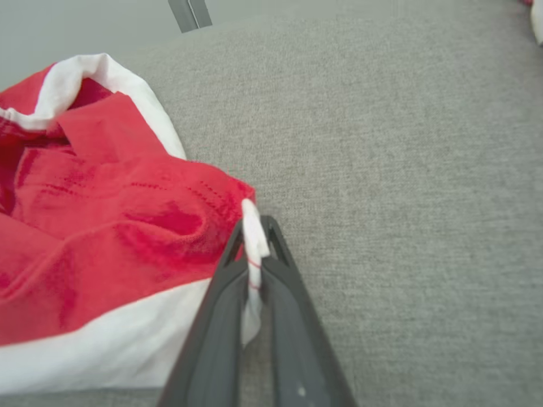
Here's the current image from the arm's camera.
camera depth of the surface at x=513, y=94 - 141 mm
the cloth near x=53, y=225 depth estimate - 111 mm
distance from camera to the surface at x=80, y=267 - 85 mm
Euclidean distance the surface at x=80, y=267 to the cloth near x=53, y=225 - 43 mm
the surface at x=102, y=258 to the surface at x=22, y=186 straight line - 74 mm
